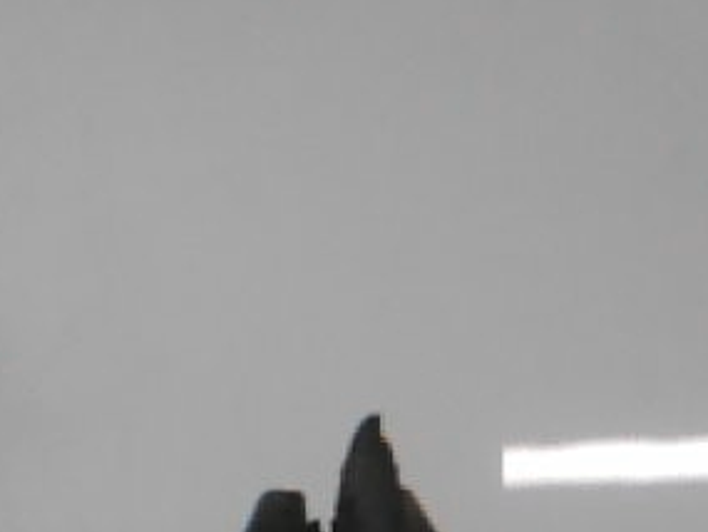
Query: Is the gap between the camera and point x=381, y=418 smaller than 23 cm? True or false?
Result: false
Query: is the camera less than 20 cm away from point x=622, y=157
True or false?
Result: false
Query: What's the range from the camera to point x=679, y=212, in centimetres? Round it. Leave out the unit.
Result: 45
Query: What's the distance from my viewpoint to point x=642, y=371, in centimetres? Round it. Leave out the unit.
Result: 44
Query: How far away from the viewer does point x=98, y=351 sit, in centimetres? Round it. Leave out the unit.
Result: 45
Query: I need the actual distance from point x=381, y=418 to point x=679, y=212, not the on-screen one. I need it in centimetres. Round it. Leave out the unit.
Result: 13
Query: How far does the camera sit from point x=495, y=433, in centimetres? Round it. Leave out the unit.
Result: 44
